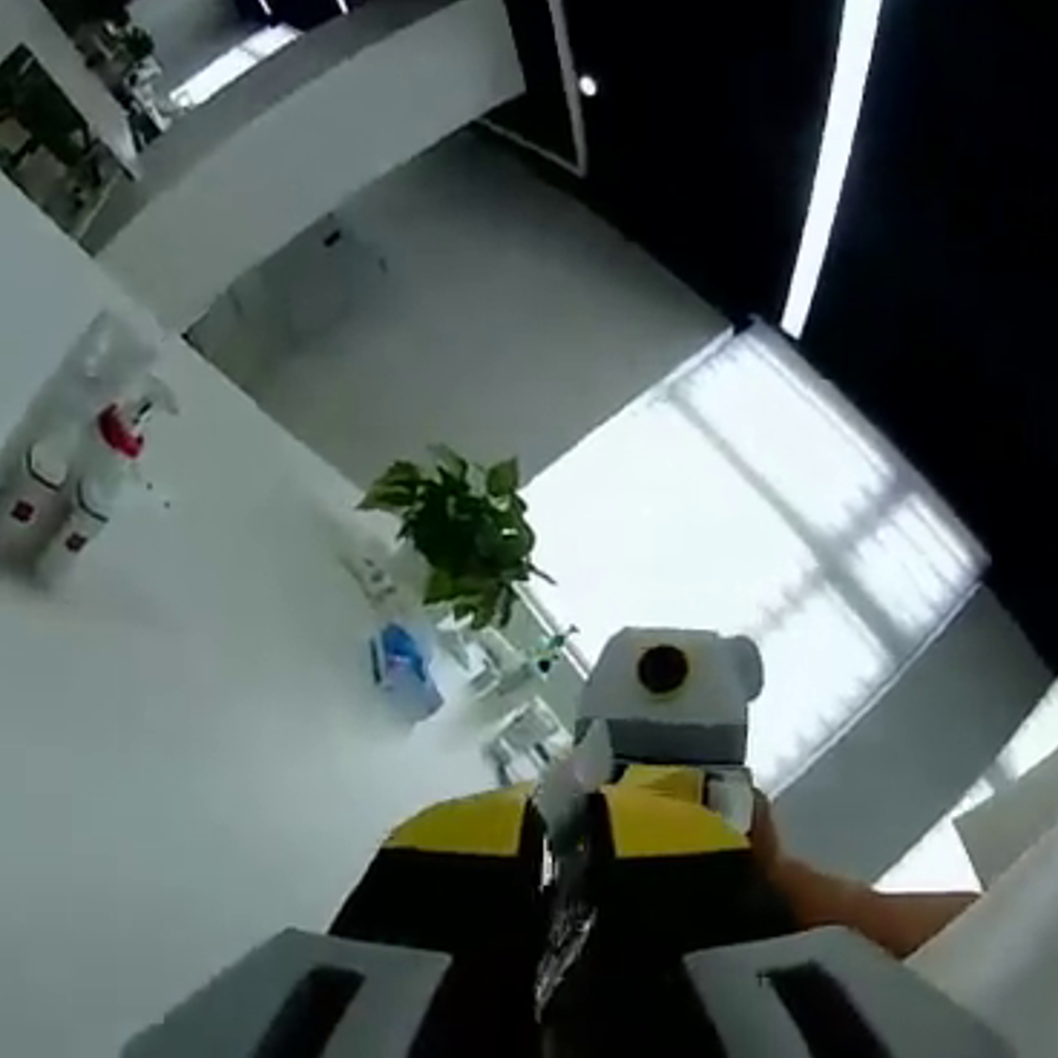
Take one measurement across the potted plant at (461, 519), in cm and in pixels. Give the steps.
Physical span ≈ 32.1 cm
Opposite edges: (426, 466), (514, 598)
Span in pixels = √((514 - 426)² + (598 - 466)²) = 159 px
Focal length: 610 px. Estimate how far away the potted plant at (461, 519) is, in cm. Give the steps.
Distance from the camera = focal length · physical span / span in pixels = 610 · 32.1 / 159 = 123.2 cm
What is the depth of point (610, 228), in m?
3.06
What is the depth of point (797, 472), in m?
2.58
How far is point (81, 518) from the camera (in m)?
0.31
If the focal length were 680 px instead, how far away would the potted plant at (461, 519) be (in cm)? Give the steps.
Distance from the camera = focal length · physical span / span in pixels = 680 · 32.1 / 159 = 137.3 cm
